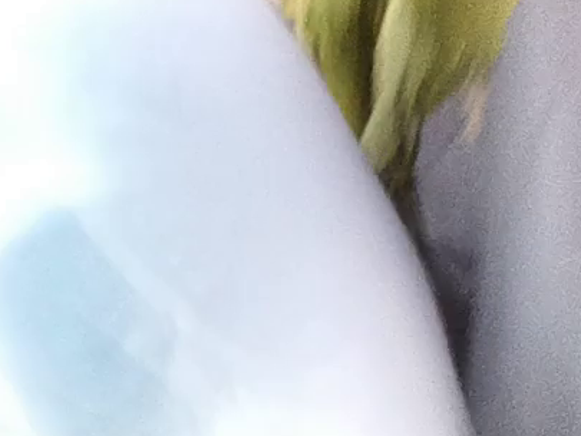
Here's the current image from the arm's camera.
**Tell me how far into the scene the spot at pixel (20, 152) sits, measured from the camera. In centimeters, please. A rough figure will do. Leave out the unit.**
13

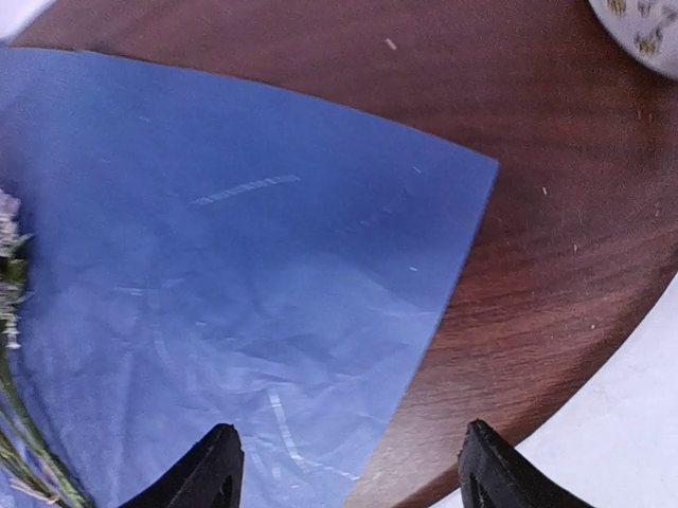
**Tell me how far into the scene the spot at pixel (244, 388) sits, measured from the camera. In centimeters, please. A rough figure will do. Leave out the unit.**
15

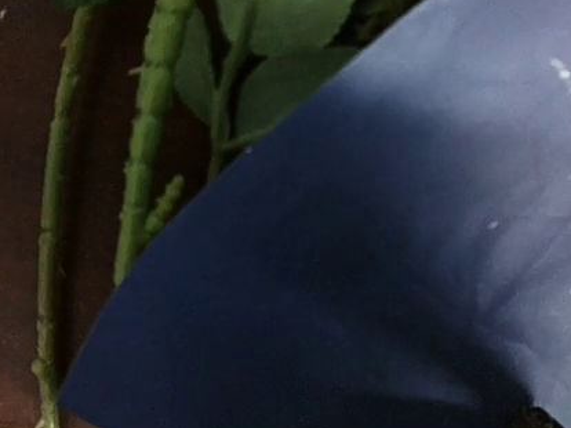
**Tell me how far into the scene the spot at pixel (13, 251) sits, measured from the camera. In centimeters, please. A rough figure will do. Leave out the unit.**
11

